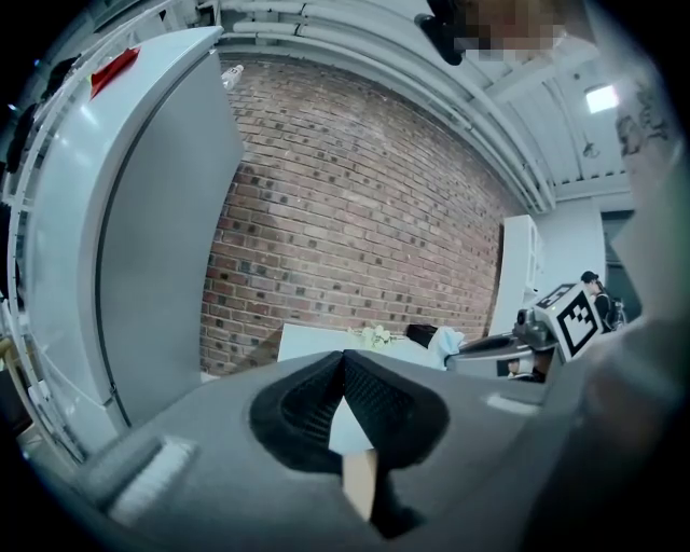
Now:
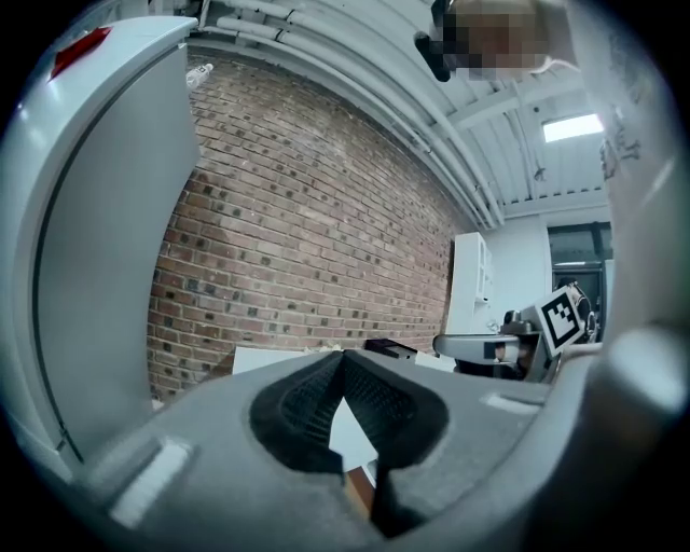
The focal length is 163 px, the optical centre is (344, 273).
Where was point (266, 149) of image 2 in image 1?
[306, 138]
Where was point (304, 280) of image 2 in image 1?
[349, 262]
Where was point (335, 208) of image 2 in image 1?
[378, 191]
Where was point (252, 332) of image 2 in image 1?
[300, 310]
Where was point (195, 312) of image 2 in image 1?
[247, 291]
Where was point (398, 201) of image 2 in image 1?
[442, 181]
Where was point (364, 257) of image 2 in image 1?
[409, 239]
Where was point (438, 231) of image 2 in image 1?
[486, 213]
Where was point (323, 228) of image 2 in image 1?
[367, 210]
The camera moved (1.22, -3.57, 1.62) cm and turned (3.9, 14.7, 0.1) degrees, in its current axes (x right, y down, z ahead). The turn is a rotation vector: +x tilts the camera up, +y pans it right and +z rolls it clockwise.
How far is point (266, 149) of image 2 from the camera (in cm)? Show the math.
Match in image 1: (306, 138)
Lens distortion: too large to triangulate
Estimated depth ≈ 67.7 cm
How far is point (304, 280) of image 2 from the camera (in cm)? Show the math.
Match in image 1: (349, 262)
Lens distortion: small
Corrected for the turn = (349, 262) rotated by (-3.9, -14.7, -0.1) degrees = (307, 273)
Disparity in y = 273 − 280 = -7 px, too small to triangulate
Estimated depth ≈ 79.9 cm
